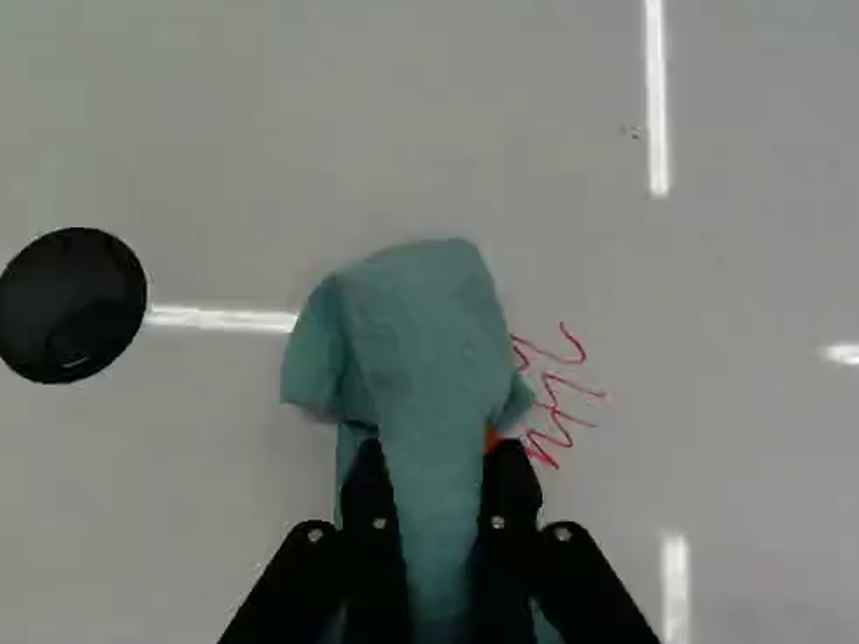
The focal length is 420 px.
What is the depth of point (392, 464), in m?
0.15
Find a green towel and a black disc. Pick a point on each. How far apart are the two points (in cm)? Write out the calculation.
Green towel: at (420, 322), depth ≈ 17.2 cm
Black disc: at (67, 307), depth ≈ 20.8 cm
Difference in the image plane ≈ 17.9 cm
Depth difference = 20.8 - 17.2 = 3.6 cm
Total distance = sqrt(difference in the image plane^2 + depth difference^2) = sqrt(17.9^2 + 3.6^2) = 18.3 cm
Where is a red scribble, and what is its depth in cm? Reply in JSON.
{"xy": [560, 394], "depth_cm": 20.9}
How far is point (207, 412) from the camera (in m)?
0.20
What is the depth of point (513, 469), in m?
0.15
